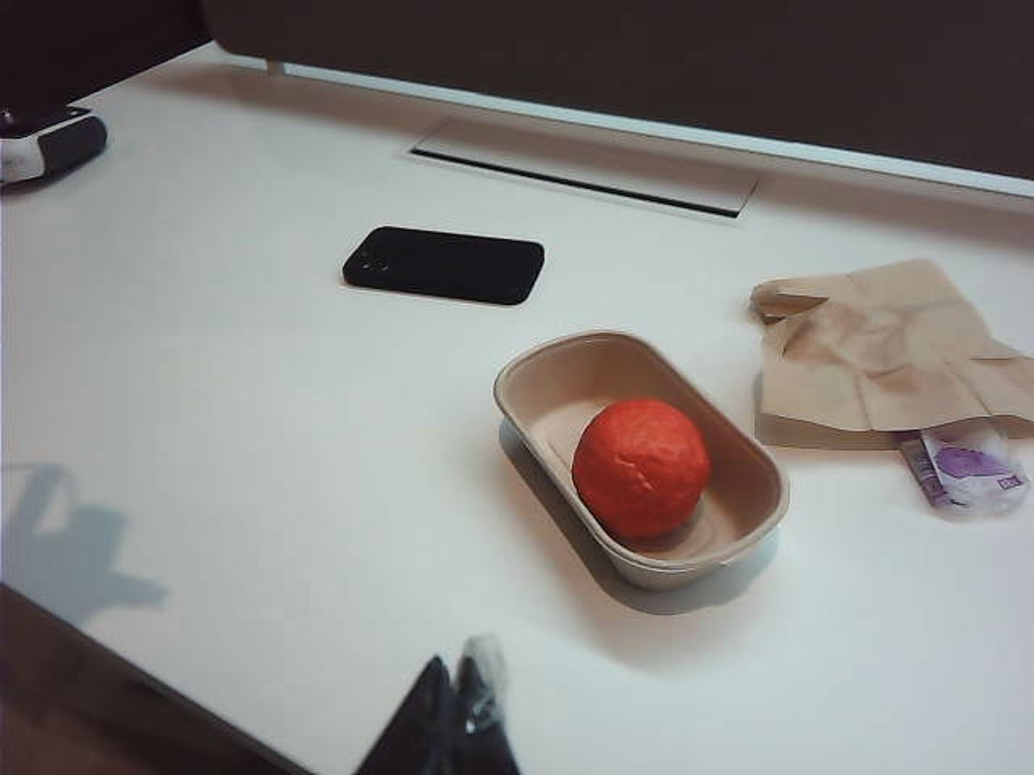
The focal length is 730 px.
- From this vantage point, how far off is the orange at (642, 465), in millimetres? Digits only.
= 378
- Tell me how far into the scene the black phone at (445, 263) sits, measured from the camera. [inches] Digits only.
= 24.7
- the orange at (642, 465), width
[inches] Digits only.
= 2.9
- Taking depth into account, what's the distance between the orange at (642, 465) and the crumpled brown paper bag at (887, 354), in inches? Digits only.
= 8.8
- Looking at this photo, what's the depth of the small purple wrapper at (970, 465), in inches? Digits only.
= 17.3
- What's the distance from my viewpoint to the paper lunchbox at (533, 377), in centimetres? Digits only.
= 47.7
